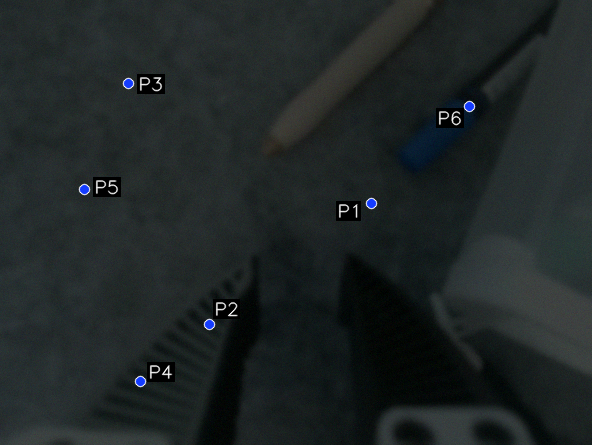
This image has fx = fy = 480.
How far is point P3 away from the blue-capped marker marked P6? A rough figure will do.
10 centimeters.
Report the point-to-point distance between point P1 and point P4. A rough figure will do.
8 centimeters.
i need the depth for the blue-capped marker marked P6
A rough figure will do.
14 centimeters.
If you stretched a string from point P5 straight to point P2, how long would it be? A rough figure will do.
7 centimeters.
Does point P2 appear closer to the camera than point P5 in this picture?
Yep.
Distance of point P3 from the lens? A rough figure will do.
15 centimeters.
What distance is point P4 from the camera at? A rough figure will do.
9 centimeters.
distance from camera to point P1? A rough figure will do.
14 centimeters.
